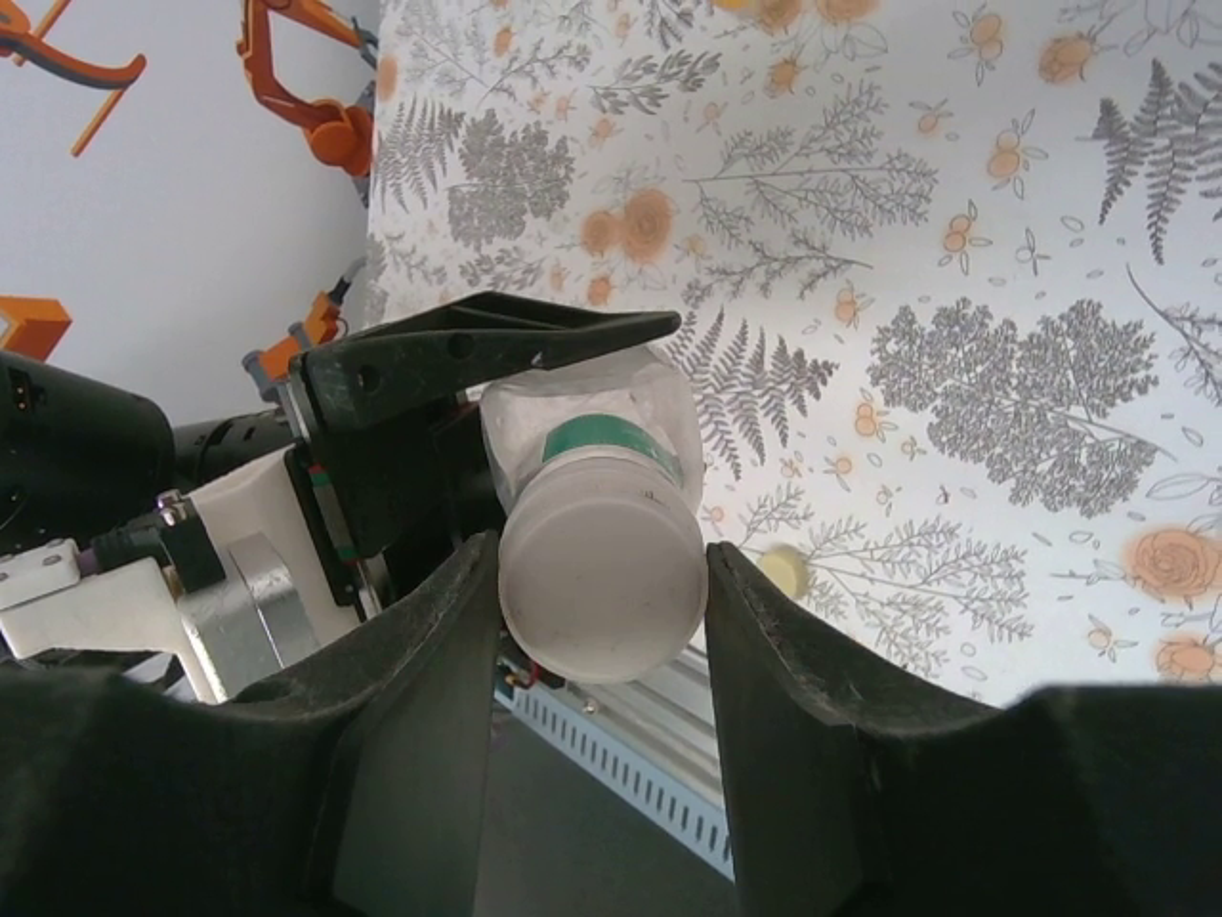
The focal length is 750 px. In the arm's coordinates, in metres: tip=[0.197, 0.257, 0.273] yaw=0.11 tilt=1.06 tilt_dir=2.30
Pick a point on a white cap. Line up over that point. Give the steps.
White cap: at (598, 589)
Spot straight below the gripper: (605, 552)
Offset right in the image ≈ 0.008 m
Offset up in the image ≈ -0.004 m
Image right, in the arm's axes = (cos(yaw), sin(yaw)) = (cos(0.11), sin(0.11)) = (0.994, 0.110)
Image up, in the arm's axes = (-sin(yaw), cos(yaw)) = (-0.110, 0.994)
Move = offset right · image right + offset up · image up = 0.008 · (0.994, 0.110) + (-0.004) · (-0.110, 0.994) = (0.008, -0.003) m
Target = tip + move = (0.197, 0.257) + (0.008, -0.003) = (0.205, 0.254) m
Distance to move = √(0.008² + (-0.003)²) = 0.009 m
Already lined up (within 0.02 m)? 0.009 < 0.02, so yes
